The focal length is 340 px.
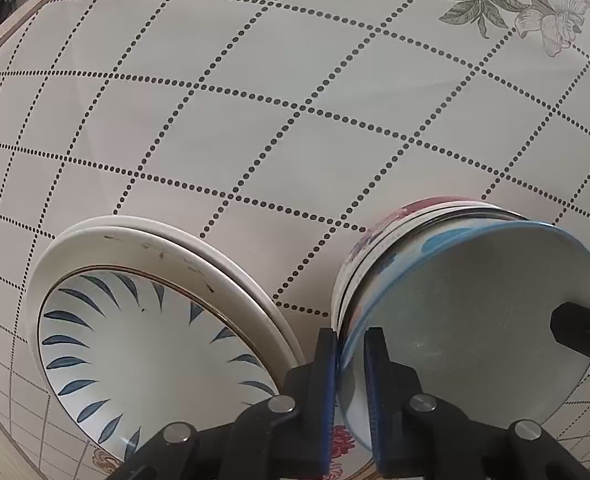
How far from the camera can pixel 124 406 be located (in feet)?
0.696

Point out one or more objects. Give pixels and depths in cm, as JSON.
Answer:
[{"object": "blue-rimmed bowl", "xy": [467, 332], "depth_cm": 12.8}, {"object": "table", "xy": [290, 93], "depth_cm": 17.3}]

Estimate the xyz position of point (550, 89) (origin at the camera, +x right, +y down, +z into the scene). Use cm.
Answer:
(16.1, -10.1, 15.8)

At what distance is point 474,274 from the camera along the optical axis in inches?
4.75

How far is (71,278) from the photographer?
16.4 centimetres

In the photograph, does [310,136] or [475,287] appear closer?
[475,287]

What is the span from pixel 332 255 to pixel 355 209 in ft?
0.098

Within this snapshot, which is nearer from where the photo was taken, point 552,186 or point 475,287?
point 475,287

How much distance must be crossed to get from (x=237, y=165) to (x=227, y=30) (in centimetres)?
8.0

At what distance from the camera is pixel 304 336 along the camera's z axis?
211 mm

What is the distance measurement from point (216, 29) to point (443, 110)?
0.139 meters

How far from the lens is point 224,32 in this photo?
0.165 metres

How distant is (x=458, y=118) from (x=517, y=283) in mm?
105

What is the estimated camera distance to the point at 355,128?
0.578ft

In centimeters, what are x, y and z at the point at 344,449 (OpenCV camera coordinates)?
(3.5, 17.3, 24.0)

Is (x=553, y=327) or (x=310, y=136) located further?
(x=310, y=136)

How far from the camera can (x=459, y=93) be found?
0.166m

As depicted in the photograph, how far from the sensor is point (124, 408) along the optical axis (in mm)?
212
